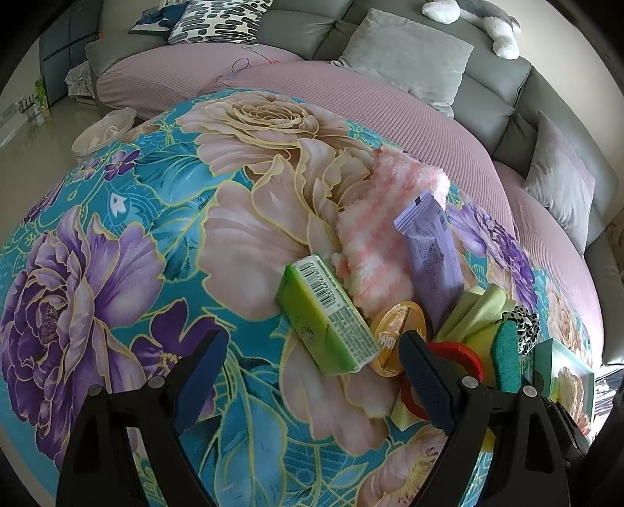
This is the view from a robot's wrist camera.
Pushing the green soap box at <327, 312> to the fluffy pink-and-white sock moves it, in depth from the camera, farther
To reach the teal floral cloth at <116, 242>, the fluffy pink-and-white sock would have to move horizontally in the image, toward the left.
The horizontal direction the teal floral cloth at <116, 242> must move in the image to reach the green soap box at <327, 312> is right.
